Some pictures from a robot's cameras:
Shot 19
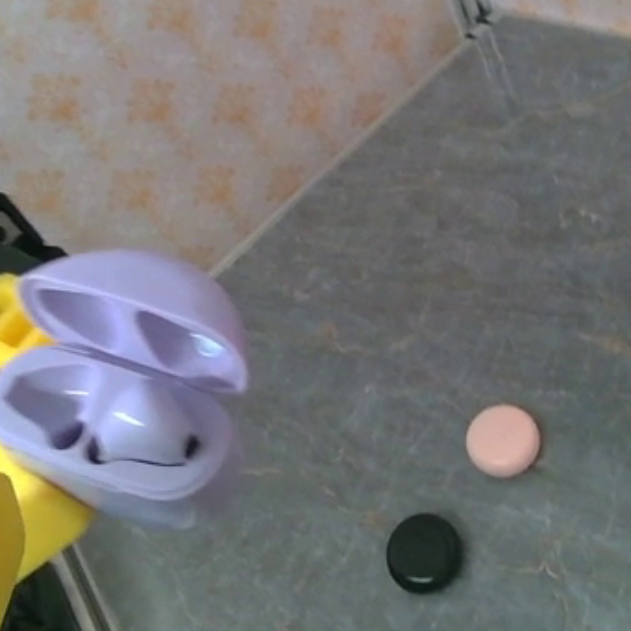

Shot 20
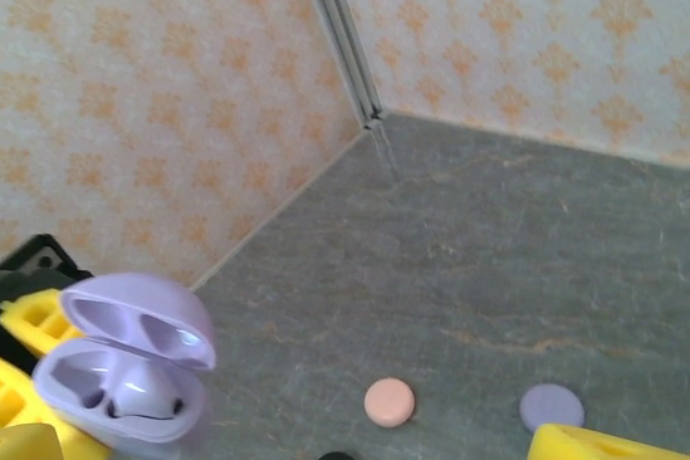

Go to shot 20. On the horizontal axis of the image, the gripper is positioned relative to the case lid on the right.
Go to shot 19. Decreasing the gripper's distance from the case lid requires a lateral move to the left.
